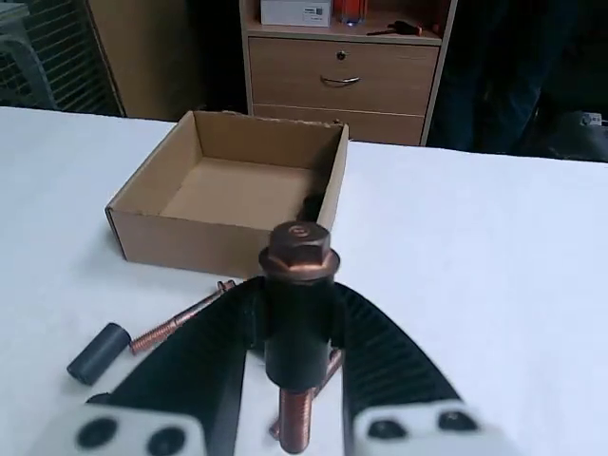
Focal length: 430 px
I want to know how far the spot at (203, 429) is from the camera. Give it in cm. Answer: 7.5 centimetres
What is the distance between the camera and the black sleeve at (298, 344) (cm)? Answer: 12.4 centimetres
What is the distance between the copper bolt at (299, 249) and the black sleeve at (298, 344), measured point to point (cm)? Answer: 3.0 centimetres
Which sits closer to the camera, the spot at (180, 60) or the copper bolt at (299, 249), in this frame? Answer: the copper bolt at (299, 249)
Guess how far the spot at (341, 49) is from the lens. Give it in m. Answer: 1.207 metres
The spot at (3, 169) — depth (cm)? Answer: 41.8 centimetres
